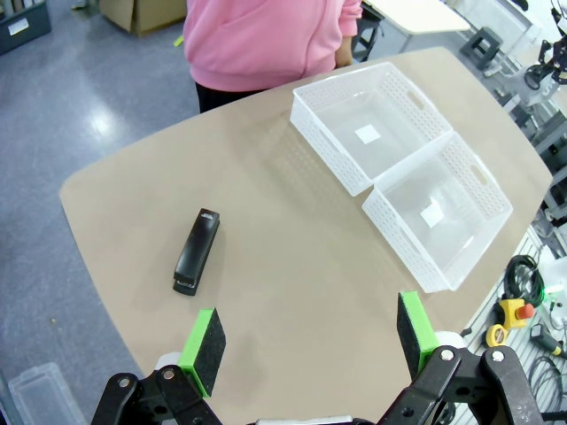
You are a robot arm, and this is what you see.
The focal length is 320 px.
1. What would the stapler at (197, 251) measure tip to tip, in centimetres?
Probably 12.2 cm.
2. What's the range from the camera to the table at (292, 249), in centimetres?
Approximately 49.2 cm.
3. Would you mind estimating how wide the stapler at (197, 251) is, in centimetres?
3.2 cm
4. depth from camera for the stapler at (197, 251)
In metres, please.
I'd estimate 0.402 m.
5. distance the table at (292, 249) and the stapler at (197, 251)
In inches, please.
Roughly 6.1 in.
